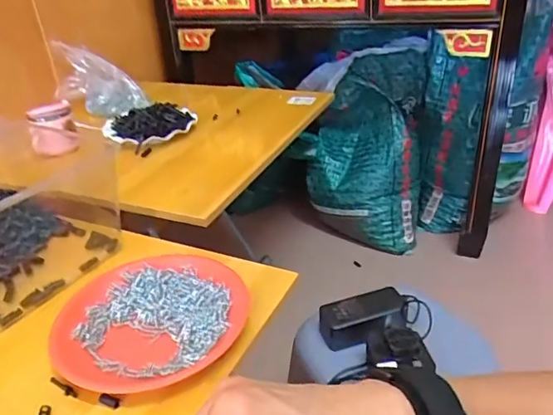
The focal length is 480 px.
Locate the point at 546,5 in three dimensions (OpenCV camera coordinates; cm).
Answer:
(68.3, -51.1, 121.3)

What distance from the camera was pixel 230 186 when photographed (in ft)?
5.132

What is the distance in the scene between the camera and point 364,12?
114.1 cm

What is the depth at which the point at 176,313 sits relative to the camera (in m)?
0.510

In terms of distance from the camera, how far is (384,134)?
4.617 feet

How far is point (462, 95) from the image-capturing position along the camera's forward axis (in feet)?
4.243

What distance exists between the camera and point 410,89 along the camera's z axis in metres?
1.424

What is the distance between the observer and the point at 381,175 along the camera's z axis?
140.7 centimetres

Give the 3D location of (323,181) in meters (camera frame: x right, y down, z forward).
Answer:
(0.141, -0.079, 1.441)

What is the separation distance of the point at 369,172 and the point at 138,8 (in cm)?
79.0

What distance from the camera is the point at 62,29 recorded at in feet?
4.212

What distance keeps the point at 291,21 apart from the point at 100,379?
1.036 metres

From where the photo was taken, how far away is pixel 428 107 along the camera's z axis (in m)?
1.437

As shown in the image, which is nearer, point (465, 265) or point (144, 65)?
point (144, 65)

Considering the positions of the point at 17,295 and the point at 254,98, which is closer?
the point at 17,295

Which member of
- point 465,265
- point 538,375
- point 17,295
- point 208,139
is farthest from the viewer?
point 465,265

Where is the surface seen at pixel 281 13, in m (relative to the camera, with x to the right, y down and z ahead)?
(0.012, -0.489, 1.210)

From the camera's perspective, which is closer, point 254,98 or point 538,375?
point 538,375

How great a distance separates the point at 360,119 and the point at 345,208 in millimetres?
281

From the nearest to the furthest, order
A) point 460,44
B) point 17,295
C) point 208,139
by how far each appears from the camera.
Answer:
1. point 17,295
2. point 460,44
3. point 208,139

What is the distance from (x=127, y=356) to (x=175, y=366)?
0.196ft

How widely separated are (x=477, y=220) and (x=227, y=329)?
107.2 cm

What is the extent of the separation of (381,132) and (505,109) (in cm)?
33.4
